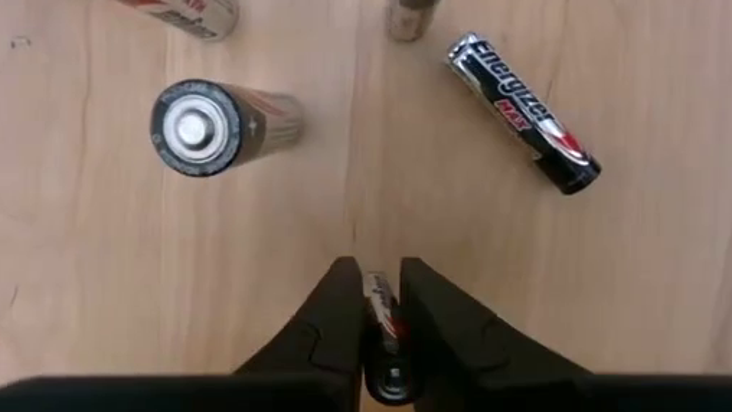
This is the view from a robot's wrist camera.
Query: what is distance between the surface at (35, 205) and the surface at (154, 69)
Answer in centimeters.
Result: 5
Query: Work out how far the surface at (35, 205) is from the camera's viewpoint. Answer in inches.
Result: 5
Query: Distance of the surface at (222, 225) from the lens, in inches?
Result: 5
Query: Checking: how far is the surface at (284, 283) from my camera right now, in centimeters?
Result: 12
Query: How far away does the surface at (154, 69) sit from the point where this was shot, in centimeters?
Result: 11
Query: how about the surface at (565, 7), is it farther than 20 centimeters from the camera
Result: No.
